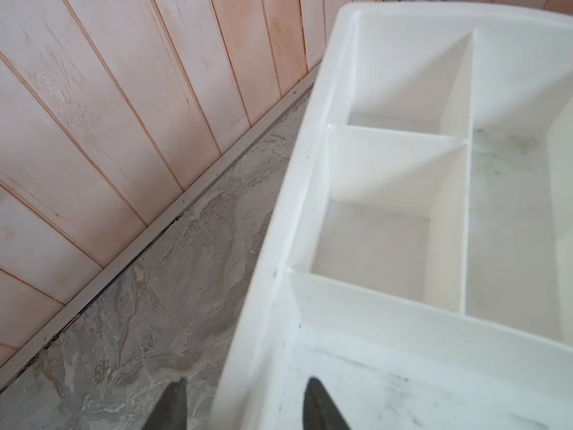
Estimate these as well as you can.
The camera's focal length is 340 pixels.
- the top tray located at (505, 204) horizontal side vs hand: right
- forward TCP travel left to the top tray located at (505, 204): 8.3 centimeters
